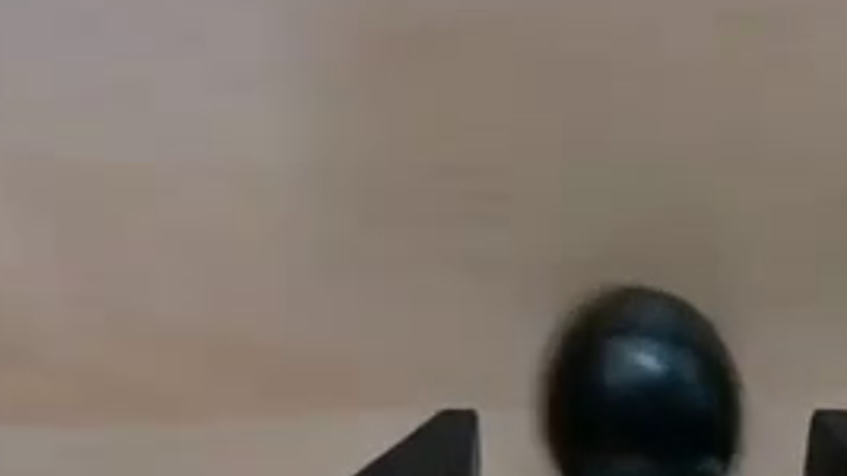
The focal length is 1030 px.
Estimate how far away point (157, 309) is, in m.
0.15
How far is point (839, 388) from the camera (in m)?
0.14
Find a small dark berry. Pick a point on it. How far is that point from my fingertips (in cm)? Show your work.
Where the fingertips would meet: pixel (664, 465), depth: about 11.0 cm
Small dark berry: pixel (642, 395), depth: about 11.9 cm
Forward = object depth - fingertip depth = 11.9 - 11.0 = 0.9 cm
Right of the fingertips: about -0.2 cm
Down from the fingertips: about -0.6 cm
Total distance = sqrt(forward^2 + right^2 + down^2) = sqrt(0.9^2 + (-0.2)^2 + (-0.6)^2) = 1.1 cm
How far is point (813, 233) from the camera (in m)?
0.13
